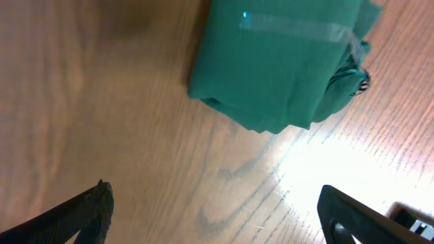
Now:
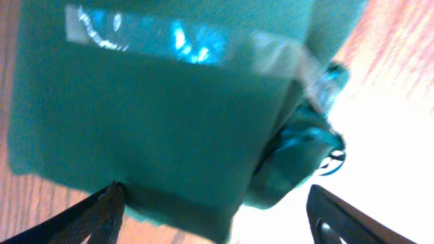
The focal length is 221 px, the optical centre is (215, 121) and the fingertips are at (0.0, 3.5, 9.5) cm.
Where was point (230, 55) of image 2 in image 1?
[320, 34]
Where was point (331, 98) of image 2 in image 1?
[362, 57]
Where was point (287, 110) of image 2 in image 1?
[342, 59]
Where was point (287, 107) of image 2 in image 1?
[342, 57]
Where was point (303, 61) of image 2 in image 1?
[352, 37]
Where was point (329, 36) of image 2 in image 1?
[363, 27]
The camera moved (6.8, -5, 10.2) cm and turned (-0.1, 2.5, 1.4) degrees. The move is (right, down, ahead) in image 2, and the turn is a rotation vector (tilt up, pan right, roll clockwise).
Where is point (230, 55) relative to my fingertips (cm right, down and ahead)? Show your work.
In image 1: (320, 34)
Lens distortion: too large to triangulate
Depth ≈ 7.6 cm
Right of the camera = (x - centre x) * depth / focal length = (230 - 215) * 7.6 / 221 = 0.5 cm
Down from the camera = (y - centre y) * depth / focal length = (55 - 121) * 7.6 / 221 = -2.3 cm
From the fingertips = (right, down, depth) - fingertips = (0.5, -2.3, 7.6) - (0.0, 3.5, 9.5) = (0.5, -5.8, -1.9) cm
Would closing now pinch that exact spot? no
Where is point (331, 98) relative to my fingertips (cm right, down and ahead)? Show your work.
In image 1: (362, 57)
Lens distortion: small
Without the rotation = (362, 57) rotated by (0.1, -2.5, -1.4) degrees = (347, 55)
Shift in y = 55 - 98 = -43 px
Pixels from centre = 55 - 121 = -66 px
Depth = (focal length * move down - pixels from centre * move ahead) / shift = (221 * (-5) - (-66) * 10.2) / (-43) = (-1105 - (-673.2)) / (-43) = -431.8 / (-43) = 10.0 cm
Right of the camera = (x - centre x) * depth / focal length = (331 - 215) * 10.0 / 221 = 5.2 cm
Down from the camera = (y - centre y) * depth / focal length = (98 - 121) * 10.0 / 221 = -1.0 cm
From the fingertips = (right, down, depth) - fingertips = (5.2, -1.0, 10.0) - (0.0, 3.5, 9.5) = (5.2, -4.5, 0.5) cm
Would closing now pinch that exact spot? no
